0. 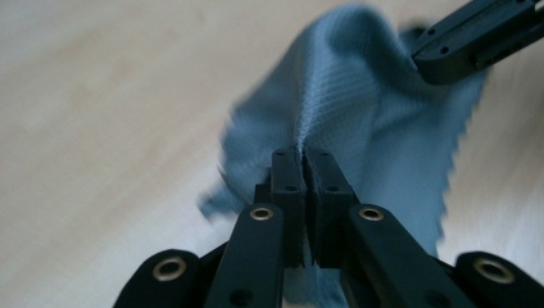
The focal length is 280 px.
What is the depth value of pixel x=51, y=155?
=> 17.9 centimeters.
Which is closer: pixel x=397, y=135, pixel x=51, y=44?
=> Pixel x=397, y=135.
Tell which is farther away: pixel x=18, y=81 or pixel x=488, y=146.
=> Pixel x=18, y=81.
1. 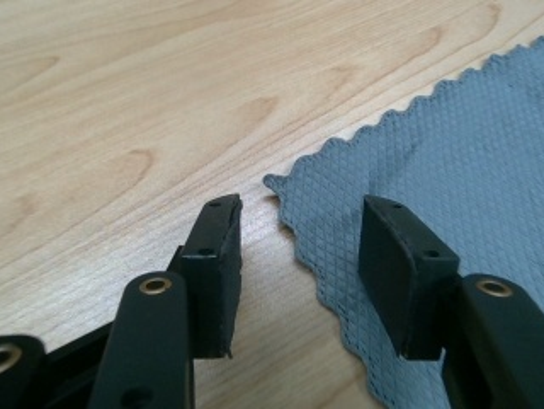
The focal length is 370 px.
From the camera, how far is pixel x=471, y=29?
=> 16.3 centimeters.
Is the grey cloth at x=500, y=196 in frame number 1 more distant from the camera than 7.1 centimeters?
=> Yes.
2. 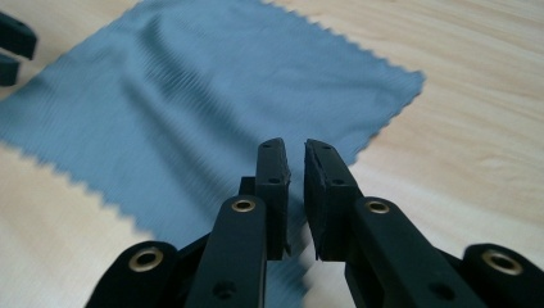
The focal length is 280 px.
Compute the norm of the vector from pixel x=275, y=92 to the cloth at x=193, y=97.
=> 5.8 centimeters.
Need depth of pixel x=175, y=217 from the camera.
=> 14.9 centimeters.
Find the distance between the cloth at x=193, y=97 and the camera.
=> 19.7 centimeters.
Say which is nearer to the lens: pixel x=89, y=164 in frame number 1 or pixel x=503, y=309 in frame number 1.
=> Pixel x=503, y=309 in frame number 1.
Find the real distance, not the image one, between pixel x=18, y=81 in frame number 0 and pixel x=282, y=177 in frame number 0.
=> 25.8 centimeters.
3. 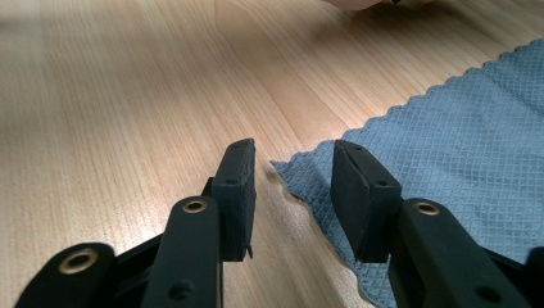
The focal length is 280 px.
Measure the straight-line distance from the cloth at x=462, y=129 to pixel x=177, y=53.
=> 14.9 centimeters.
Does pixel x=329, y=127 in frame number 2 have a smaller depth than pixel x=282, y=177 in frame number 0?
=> No.
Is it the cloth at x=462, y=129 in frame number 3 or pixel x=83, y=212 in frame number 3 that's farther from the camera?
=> The cloth at x=462, y=129 in frame number 3.
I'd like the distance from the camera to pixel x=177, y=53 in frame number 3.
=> 15.2 centimeters.
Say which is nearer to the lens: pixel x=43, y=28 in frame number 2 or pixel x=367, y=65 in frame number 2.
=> Pixel x=367, y=65 in frame number 2.
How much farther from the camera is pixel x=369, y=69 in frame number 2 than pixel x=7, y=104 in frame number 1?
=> 7.4 centimeters.
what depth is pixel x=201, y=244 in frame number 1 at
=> 7.5 centimeters.
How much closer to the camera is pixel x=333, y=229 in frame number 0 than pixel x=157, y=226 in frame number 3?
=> 2.8 centimeters.
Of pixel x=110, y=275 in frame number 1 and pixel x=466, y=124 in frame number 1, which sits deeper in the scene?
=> Pixel x=466, y=124 in frame number 1.
